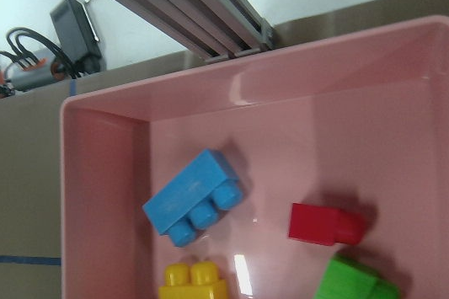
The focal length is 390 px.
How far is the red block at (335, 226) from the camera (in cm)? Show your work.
Actual span ≈ 6.3 cm
Edges: (291, 222), (365, 230)
Span in pixels = sqrt((365 - 291)^2 + (230 - 222)^2) = 74 px
Depth = focal length * actual span / span in pixels = 390 * 6.3 / 74 = 33.2 cm
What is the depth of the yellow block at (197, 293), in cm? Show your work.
Actual span ≈ 7.1 cm
Edges: (159, 293), (227, 293)
Span in pixels = 227 - 159 = 68 px
Depth = focal length * actual span / span in pixels = 390 * 7.1 / 68 = 40.7 cm
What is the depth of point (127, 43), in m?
0.560
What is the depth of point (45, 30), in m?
0.638
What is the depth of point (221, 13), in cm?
29.6
